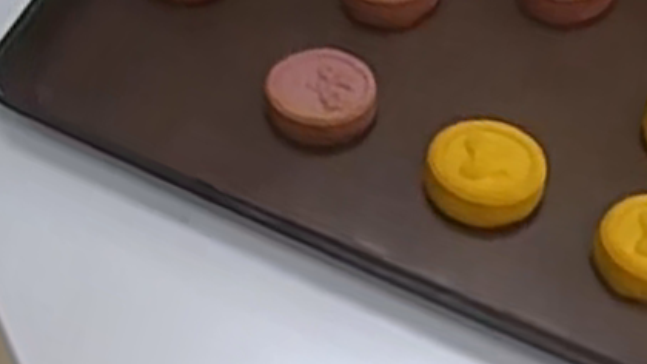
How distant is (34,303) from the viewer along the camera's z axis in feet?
1.729

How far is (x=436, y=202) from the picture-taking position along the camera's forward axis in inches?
21.79

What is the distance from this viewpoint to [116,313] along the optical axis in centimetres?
52.9

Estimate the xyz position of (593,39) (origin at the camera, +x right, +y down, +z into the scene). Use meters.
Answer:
(0.135, -0.071, 0.603)

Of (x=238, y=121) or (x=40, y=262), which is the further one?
(x=238, y=121)

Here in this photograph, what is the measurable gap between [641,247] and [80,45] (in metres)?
0.281

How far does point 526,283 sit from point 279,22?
7.34 inches

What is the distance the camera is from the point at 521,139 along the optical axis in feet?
1.788

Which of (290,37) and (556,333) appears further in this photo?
(290,37)

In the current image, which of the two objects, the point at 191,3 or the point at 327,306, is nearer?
the point at 327,306

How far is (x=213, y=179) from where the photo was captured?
570 millimetres

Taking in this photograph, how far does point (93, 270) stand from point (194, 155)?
3.02 inches

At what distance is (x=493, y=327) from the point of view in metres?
0.532

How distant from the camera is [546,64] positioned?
0.599 m

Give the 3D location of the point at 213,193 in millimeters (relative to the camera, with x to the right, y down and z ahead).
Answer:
(-51, 5, 566)

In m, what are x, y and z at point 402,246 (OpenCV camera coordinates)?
(0.036, 0.029, 0.553)

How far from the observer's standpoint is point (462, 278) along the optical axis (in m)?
0.544

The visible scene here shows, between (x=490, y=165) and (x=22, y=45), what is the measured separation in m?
0.229

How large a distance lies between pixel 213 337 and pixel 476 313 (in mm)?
117

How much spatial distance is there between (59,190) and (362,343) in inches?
6.04

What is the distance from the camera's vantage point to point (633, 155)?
570 mm
